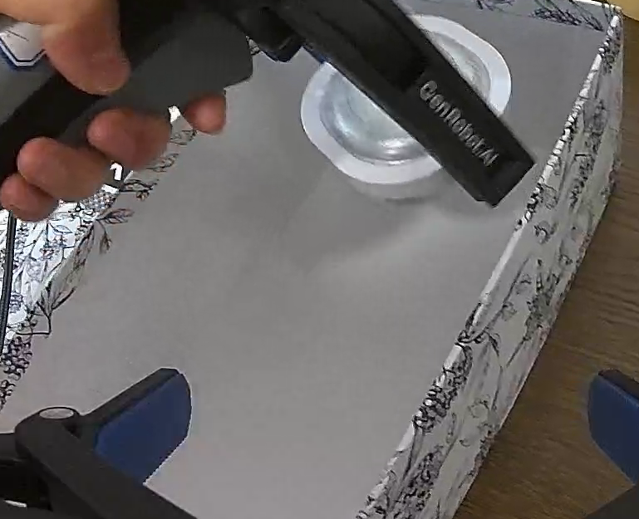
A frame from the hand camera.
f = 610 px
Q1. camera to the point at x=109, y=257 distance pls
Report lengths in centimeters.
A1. 24.3

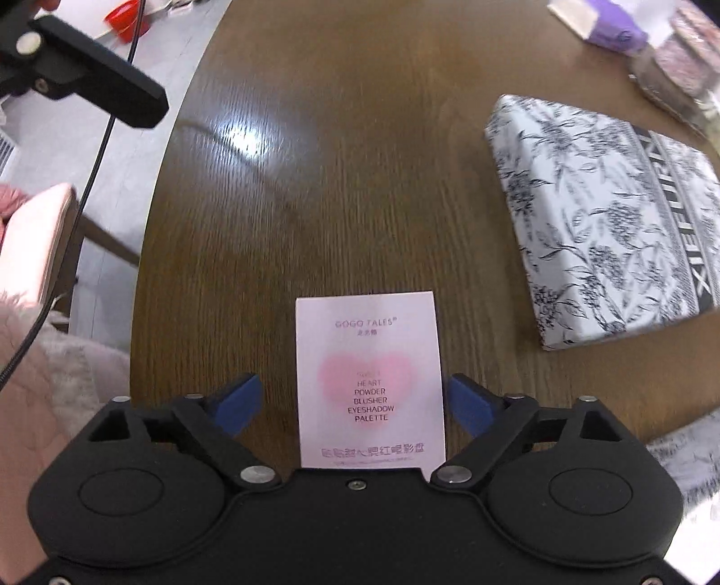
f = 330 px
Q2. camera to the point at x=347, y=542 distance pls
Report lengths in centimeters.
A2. 3.9

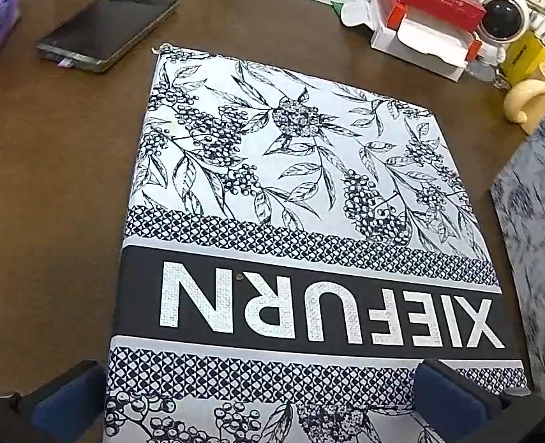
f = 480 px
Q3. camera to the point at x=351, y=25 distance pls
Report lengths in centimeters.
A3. 52.1

